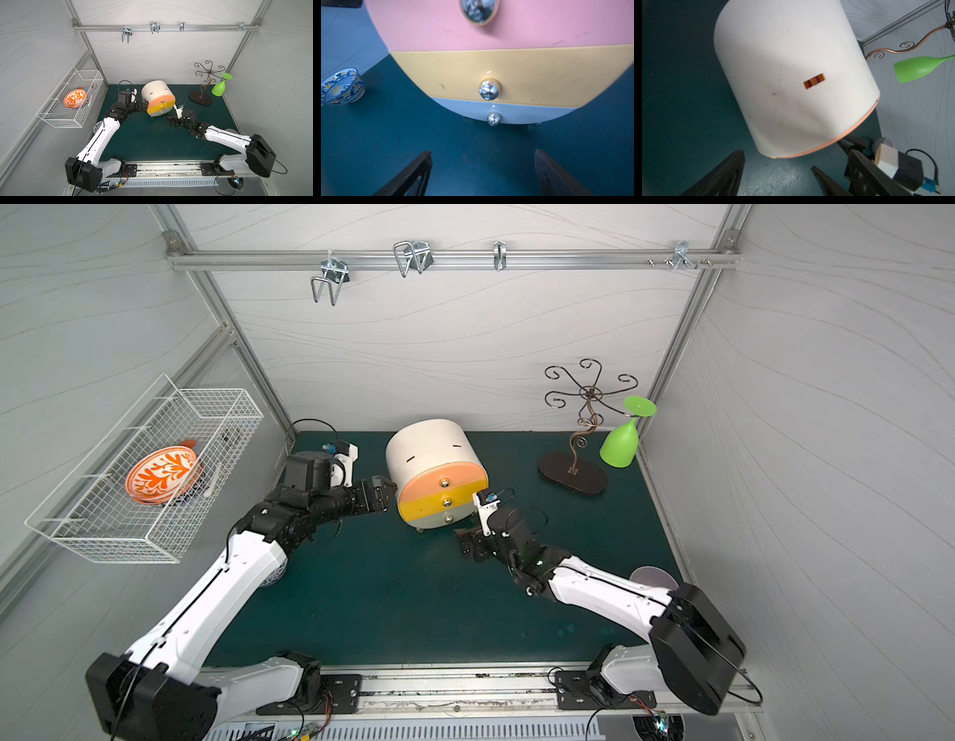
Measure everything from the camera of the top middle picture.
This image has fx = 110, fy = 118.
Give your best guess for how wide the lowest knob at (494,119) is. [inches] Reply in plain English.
To grasp the lowest knob at (494,119), the gripper must open about 0.7 in.
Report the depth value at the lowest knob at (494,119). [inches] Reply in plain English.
The lowest knob at (494,119) is at a depth of 5.9 in.
